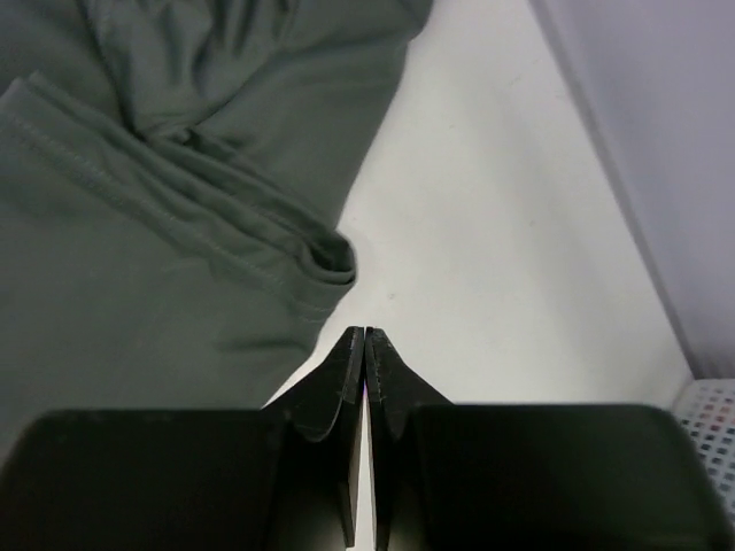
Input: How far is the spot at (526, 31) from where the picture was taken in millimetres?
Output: 320
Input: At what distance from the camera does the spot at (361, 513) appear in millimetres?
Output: 86
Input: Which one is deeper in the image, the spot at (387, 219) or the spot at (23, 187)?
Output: spot at (387, 219)
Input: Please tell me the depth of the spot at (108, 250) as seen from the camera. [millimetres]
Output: 197
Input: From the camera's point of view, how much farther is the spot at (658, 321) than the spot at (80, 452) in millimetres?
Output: 402
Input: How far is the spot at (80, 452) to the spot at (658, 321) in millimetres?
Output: 506
